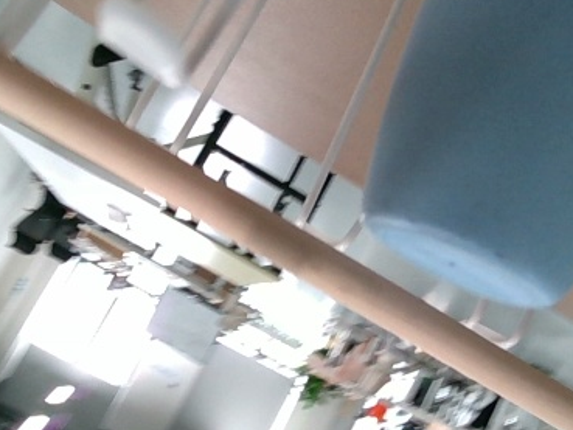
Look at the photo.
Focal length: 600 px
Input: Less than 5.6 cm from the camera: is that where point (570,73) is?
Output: no
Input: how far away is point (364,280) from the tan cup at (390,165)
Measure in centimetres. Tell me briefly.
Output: There isn't a tan cup in this view.
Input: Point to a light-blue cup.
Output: (570,95)
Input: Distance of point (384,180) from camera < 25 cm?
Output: yes
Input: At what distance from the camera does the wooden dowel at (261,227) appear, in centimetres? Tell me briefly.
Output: Somewhere near 17.4 cm.
